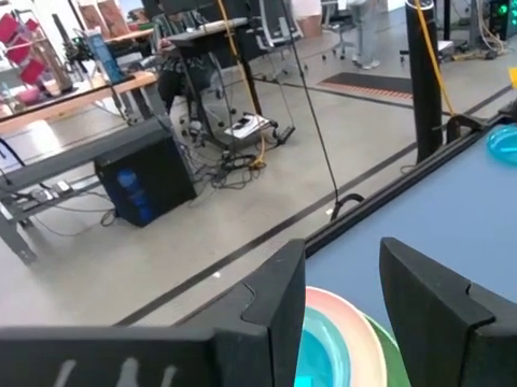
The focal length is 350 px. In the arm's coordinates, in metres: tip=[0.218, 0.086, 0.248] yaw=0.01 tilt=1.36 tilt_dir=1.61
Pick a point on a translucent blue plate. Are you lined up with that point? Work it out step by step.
Translucent blue plate: pixel (321, 344)
Going straight down, the gripper lands: below the picture
Gap right in the picture ≈ -0.028 m
Gap up in the picture ≈ 0.115 m
Picture right, in the arm's axes = (cos(yaw), sin(yaw)) = (cos(0.01), sin(0.01)) = (1.000, 0.010)
Picture up, in the arm's axes = (-sin(yaw), cos(yaw)) = (-0.010, 1.000)
Move = gap right · picture right + gap up · picture up = -0.028 · (1.000, 0.010) + 0.115 · (-0.010, 1.000) = (-0.029, 0.115) m
Goal = tip + move = (0.218, 0.086) + (-0.029, 0.115) = (0.189, 0.201) m
Length of the move = √((-0.029)² + 0.115²) = 0.119 m
Lined up (within 0.02 m)? 0.119 ≥ 0.02, so no
